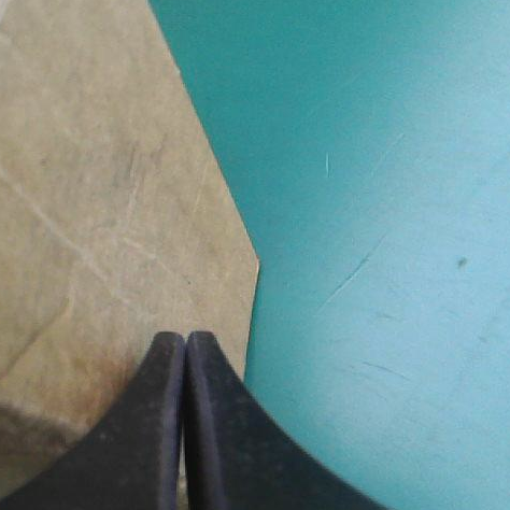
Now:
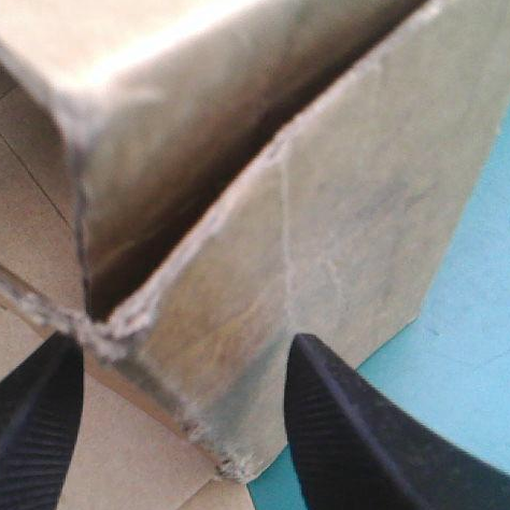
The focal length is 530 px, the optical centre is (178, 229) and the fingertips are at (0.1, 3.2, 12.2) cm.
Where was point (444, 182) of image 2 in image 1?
[171, 131]
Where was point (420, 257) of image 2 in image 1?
[212, 207]
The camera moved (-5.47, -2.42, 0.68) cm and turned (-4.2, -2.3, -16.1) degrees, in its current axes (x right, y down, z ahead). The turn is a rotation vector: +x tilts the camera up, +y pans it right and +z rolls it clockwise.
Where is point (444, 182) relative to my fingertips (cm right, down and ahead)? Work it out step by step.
Same point in image 1: (171, 131)
Lens distortion: small
With the camera's turn undone = (171, 131) rotated by (4.2, 2.3, 16.1) degrees = (226, 95)
Disparity in x = 226 − 444 = -218 px
Pixels from centre = 226 − 178 = 48 px
Depth = (focal length × move right − pixels from centre × move ahead) / disparity = (530 × (-5.47) − 48 × 0.68) / (-218) = (-2899.1 − 32.64) / (-218) = -2931.74 / (-218) = 13.4 cm
Right of the camera = (x − centre x) × depth / focal length = (444 − 178) × 13.4 / 530 = 6.7 cm
Down from the camera = (y − centre y) × depth / focal length = (182 − 229) × 13.4 / 530 = -1.2 cm
From the fingertips = (right, down, depth) − fingertips = (6.7, -1.2, 13.4) − (0.1, 3.2, 12.2) = (6.6, -4.4, 1.2) cm
Between the fingers? no
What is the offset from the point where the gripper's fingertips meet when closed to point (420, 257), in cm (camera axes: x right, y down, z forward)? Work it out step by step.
Same point in image 1: (212, 207)
Lens distortion: small
With the camera's turn undone = (212, 207) rotated by (4.2, 2.3, 16.1) degrees = (244, 182)
Disparity in x = 244 − 420 = -176 px
Pixels from centre = 244 − 178 = 66 px
Depth = (focal length × move right − pixels from centre × move ahead) / disparity = (530 × (-5.47) − 66 × 0.68) / (-176) = (-2899.1 − 44.88) / (-176) = -2943.98 / (-176) = 16.7 cm
Right of the camera = (x − centre x) × depth / focal length = (420 − 178) × 16.7 / 530 = 7.6 cm
Down from the camera = (y − centre y) × depth / focal length = (257 − 229) × 16.7 / 530 = 0.9 cm
From the fingertips = (right, down, depth) − fingertips = (7.6, 0.9, 16.7) − (0.1, 3.2, 12.2) = (7.5, -2.3, 4.5) cm
Between the fingers? no
